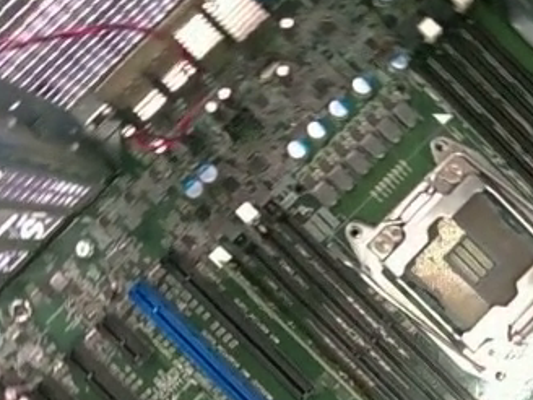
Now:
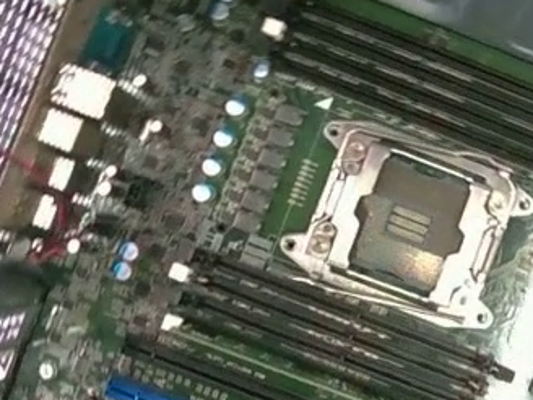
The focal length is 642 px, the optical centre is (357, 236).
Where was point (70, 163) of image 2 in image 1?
[191, 70]
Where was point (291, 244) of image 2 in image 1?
[356, 232]
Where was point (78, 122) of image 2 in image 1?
[218, 37]
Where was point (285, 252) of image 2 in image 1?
[347, 237]
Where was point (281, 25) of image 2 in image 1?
[438, 30]
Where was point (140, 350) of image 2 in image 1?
[178, 268]
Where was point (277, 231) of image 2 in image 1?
[348, 214]
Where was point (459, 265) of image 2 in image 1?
[500, 319]
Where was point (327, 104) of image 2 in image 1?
[444, 119]
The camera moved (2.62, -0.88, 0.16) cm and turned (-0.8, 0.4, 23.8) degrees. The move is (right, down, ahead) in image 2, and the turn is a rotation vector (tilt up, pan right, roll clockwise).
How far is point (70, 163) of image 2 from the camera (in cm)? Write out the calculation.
Match in image 1: (191, 70)
Lens distortion: small
Corrected for the turn = (191, 70) rotated by (0.8, -0.4, -23.8) degrees = (131, 143)
Shift in x = 131 − 70 = 61 px
Pixels from centre = 131 − 357 = -226 px
Depth = (focal length × move right − pixels from centre × move ahead) ÷ shift = (642 × 2.62 − (-226) × 0.16) ÷ 61 = (1682.04 − (-36.16)) ÷ 61 = 1718.2 ÷ 61 = 28.2 cm
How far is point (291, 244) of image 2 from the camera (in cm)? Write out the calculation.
Match in image 1: (356, 232)
Lens distortion: small
Corrected for the turn = (356, 232) rotated by (0.8, -0.4, -23.8) degrees = (348, 225)
Shift in x = 348 − 291 = 57 px
Pixels from centre = 348 − 357 = -9 px
Depth = (focal length × move right − pixels from centre × move ahead) ÷ shift = (642 × 2.62 − (-9) × 0.16) ÷ 57 = (1682.04 − (-1.44)) ÷ 57 = 1683.48 ÷ 57 = 29.5 cm
